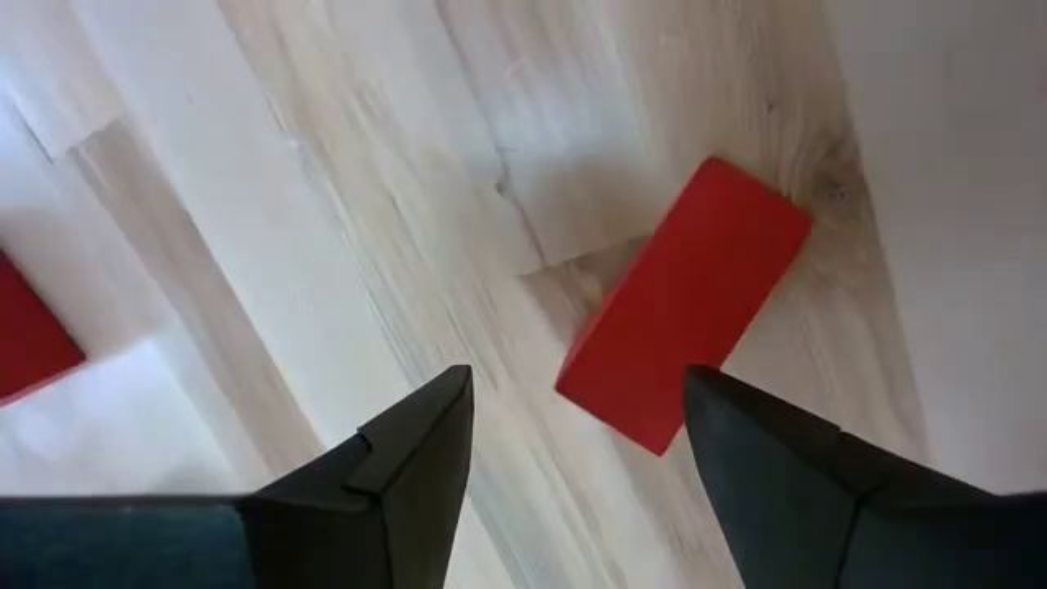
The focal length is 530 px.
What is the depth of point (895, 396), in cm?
13.0
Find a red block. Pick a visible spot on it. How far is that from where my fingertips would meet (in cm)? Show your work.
Where the fingertips would meet: at (577, 392), depth ≈ 11.0 cm
Red block: at (684, 303), depth ≈ 11.8 cm
Ahead = object depth − fingertip depth = 11.8 − 11.0 = 0.8 cm
Right of the fingertips ≈ 2.5 cm
Down from the fingertips ≈ -1.8 cm
Total distance = √(ahead² + right² + down²) = √(0.8² + 2.5² + (-1.8)²) = 3.2 cm
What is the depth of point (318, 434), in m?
0.18
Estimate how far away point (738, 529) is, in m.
0.08
